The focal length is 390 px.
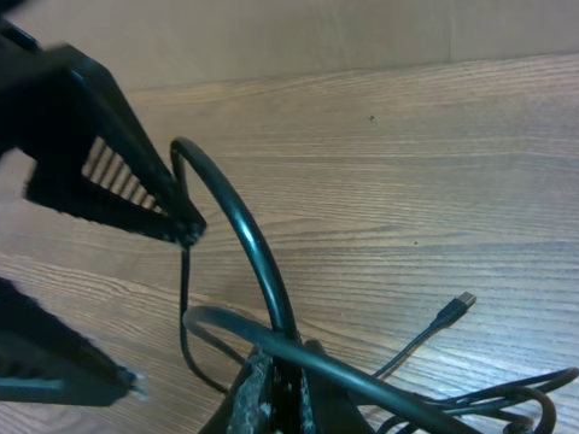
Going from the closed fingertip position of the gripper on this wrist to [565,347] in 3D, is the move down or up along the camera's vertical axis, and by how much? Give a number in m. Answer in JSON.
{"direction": "down", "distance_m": 0.075}

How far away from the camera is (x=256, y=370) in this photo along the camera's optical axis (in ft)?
0.244

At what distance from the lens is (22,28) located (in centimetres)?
75.3

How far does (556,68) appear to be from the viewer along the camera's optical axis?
0.457 meters

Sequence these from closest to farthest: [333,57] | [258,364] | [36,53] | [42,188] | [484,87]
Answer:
[258,364] < [36,53] < [42,188] < [484,87] < [333,57]

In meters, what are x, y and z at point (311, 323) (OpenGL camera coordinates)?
(0.024, -0.112, -0.412)

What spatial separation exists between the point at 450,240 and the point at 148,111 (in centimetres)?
59.6

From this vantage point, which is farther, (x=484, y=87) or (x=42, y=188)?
(x=484, y=87)

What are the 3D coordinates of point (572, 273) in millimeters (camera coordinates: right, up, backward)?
(255, -50, -343)

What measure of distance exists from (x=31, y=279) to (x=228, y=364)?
1.298ft

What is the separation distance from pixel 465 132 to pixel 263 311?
1.041ft

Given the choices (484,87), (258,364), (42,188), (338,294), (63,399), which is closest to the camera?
(258,364)

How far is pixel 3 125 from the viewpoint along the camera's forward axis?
132 millimetres

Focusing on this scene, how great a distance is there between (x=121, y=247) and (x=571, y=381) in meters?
0.553

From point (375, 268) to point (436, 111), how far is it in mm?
224

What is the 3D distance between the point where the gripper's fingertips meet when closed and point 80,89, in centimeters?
12.1

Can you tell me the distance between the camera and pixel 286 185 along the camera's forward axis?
1.714ft

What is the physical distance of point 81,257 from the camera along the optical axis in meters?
0.602

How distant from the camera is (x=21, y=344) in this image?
0.292ft

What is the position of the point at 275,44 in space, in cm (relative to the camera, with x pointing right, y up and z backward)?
(-2.1, 26.4, -59.4)

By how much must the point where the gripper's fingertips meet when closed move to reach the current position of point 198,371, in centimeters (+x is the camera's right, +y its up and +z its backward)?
(-10.2, -13.6, -33.6)

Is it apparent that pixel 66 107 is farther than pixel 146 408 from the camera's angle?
No

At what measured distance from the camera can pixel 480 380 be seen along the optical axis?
0.329 meters

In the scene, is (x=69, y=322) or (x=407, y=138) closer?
(x=407, y=138)

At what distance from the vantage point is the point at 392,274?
406 millimetres

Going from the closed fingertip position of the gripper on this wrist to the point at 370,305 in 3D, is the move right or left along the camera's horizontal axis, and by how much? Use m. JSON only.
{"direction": "right", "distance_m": 0.081}
